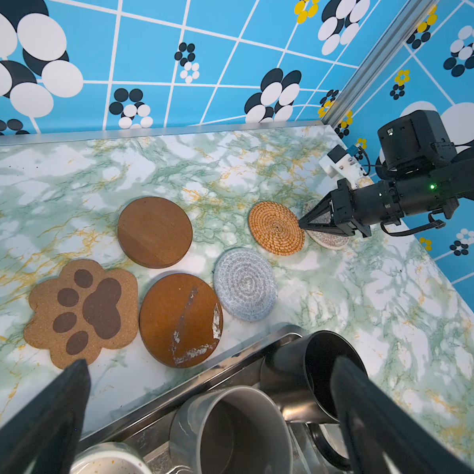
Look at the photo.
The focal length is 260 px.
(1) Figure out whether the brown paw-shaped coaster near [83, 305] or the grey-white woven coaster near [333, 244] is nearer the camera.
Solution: The brown paw-shaped coaster, by the look of it.
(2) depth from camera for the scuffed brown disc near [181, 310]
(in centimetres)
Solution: Around 34.6 cm.
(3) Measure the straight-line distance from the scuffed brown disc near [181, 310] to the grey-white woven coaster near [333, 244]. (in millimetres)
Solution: My estimate is 321 mm.
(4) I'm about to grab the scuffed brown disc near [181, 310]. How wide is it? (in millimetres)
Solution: Something like 107 mm.
